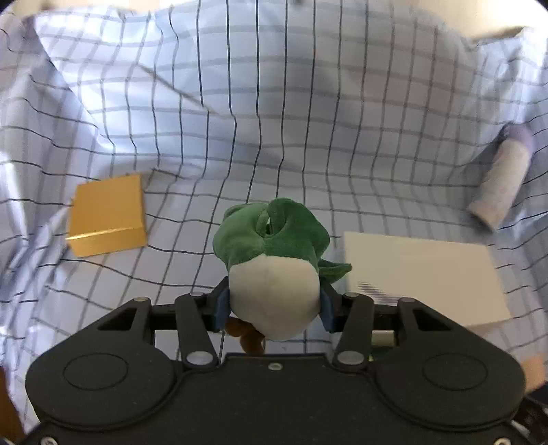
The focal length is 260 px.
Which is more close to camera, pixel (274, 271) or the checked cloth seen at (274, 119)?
Should be pixel (274, 271).
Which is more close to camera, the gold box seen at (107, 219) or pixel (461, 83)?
Should be the gold box seen at (107, 219).
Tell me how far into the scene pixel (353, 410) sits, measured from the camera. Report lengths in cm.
About 4.2cm from the camera.
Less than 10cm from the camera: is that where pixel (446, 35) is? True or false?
False.
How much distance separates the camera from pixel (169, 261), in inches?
9.1in from the camera.
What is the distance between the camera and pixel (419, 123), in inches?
11.7in or so.
